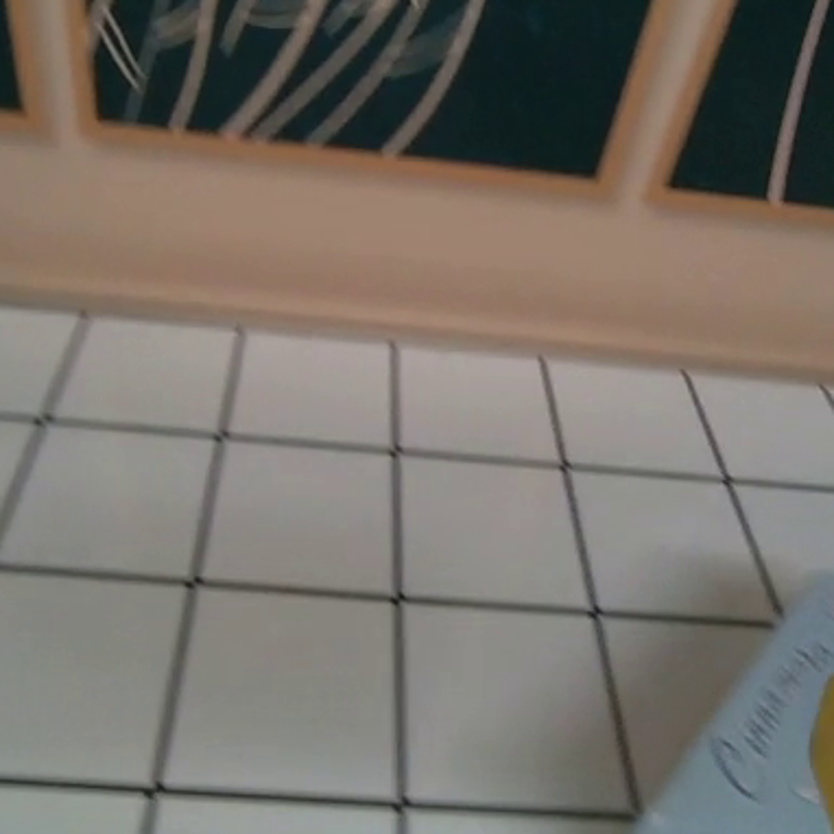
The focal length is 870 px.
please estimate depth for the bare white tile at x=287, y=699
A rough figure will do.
About 378 millimeters.
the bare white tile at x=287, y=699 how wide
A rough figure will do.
About 93 millimeters.
